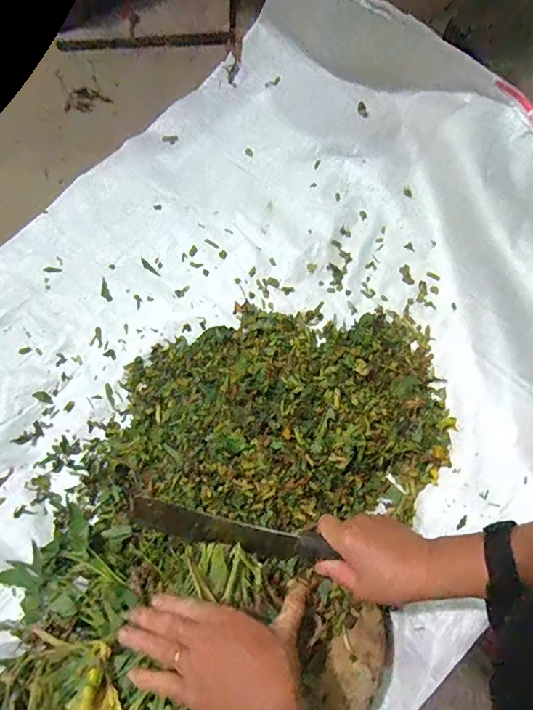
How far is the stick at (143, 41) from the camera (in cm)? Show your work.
Opposite edges: (56, 46), (231, 38)
Real size ≈ 29.7 cm
Size in pixels = sqrt((231 - 56)^2 + (46 - 38)^2) = 175 px
Focal length ≈ 450 px
Distance = focal length * real size / size in pixels = 450 * 29.7 / 175 = 76.4 cm
